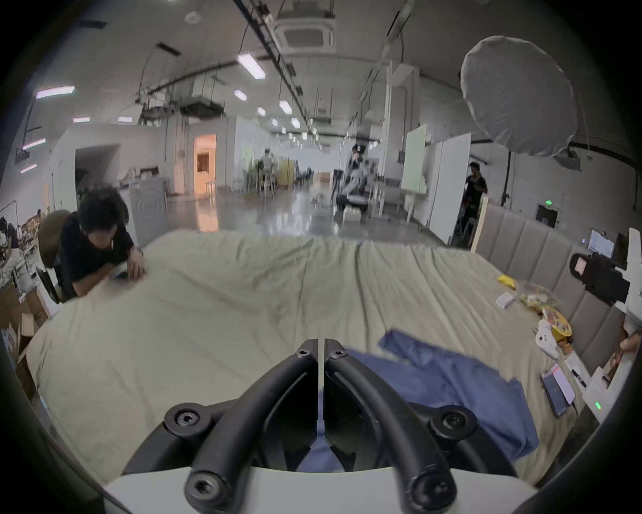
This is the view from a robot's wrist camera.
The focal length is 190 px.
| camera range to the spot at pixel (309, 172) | 6.37 m. |
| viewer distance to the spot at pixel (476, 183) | 2.87 m. |
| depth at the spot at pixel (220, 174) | 5.90 m. |
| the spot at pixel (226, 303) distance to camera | 0.45 m. |
